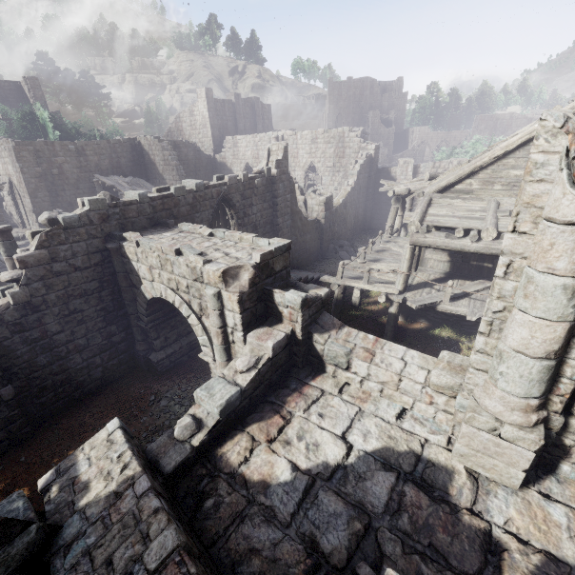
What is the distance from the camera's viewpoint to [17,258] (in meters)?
7.68

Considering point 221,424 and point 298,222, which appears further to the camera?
point 298,222

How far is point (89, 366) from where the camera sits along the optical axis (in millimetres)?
9764

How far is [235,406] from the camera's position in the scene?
625 centimetres

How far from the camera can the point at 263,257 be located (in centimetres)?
717

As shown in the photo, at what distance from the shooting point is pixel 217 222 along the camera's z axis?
13862 millimetres

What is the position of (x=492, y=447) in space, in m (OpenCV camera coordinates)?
(3.31, 2.60, 4.93)

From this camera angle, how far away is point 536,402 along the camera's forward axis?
455 cm

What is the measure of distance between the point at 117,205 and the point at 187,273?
4.09 meters

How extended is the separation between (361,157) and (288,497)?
89.4 feet

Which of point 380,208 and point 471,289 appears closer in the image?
point 471,289

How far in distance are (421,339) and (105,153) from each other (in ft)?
97.5

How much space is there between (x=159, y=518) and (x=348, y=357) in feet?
15.3

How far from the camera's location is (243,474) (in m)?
5.36

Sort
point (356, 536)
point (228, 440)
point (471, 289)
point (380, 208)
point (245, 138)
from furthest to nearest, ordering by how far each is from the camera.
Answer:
1. point (245, 138)
2. point (380, 208)
3. point (471, 289)
4. point (228, 440)
5. point (356, 536)

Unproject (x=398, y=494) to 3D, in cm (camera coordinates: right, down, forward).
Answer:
(182, 341, 497)

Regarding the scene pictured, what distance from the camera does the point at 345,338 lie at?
7409 mm

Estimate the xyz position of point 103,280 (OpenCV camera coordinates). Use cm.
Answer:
(-591, -22, 965)

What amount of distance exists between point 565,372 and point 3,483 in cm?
1183

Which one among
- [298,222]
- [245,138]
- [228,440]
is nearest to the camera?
[228,440]

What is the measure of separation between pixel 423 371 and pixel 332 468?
2.66m

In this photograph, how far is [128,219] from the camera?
9.98 metres

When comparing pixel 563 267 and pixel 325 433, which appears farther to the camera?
pixel 325 433
